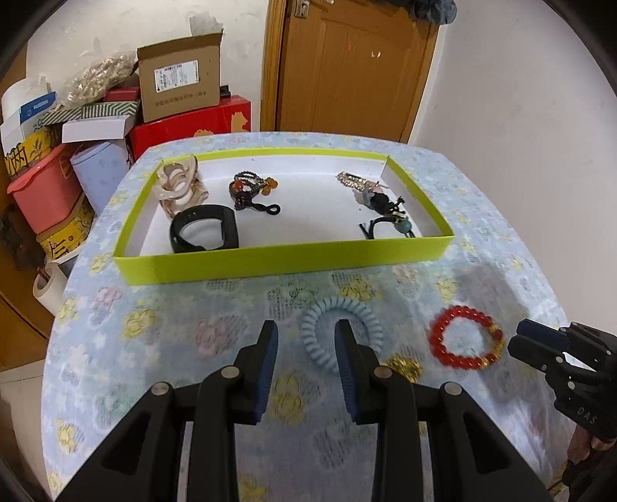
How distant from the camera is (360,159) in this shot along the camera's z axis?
0.266m

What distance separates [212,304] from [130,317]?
2.58 inches

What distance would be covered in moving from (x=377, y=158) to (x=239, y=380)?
0.936 ft

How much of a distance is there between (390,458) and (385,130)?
1.369m

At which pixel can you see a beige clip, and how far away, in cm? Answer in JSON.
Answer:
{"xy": [179, 185], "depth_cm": 18.0}

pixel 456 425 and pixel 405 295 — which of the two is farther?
pixel 405 295

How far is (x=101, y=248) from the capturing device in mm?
168

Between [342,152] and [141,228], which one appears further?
[342,152]

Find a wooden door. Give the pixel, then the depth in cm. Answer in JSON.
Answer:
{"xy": [347, 66], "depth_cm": 72.0}

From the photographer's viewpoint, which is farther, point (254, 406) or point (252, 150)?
point (252, 150)

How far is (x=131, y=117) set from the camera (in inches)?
16.24

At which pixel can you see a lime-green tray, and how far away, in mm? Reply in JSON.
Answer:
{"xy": [285, 260], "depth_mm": 159}

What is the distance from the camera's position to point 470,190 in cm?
32.5

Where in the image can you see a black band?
(203,230)

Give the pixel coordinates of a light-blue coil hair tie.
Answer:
[309,331]

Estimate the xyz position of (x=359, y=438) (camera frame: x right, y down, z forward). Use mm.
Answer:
(31, 98, 105)

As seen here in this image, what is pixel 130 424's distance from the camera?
45mm

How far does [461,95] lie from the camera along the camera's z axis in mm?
812

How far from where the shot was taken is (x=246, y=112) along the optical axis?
0.631 metres

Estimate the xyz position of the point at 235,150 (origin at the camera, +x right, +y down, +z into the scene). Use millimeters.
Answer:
(-77, -126, 233)

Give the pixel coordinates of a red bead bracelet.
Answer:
(465, 340)

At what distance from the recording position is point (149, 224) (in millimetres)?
190

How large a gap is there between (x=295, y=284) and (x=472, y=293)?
16.5cm
